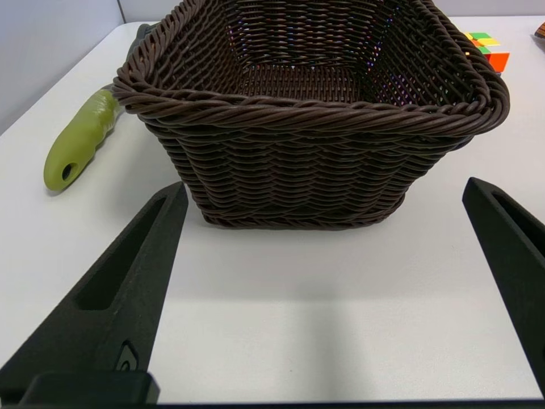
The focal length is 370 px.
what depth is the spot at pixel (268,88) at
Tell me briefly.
Close to 39.1 centimetres.

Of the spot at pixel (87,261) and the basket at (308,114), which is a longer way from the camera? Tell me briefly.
The spot at pixel (87,261), I'd say.

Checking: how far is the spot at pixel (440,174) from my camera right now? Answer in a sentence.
I'd estimate 28.5 centimetres.

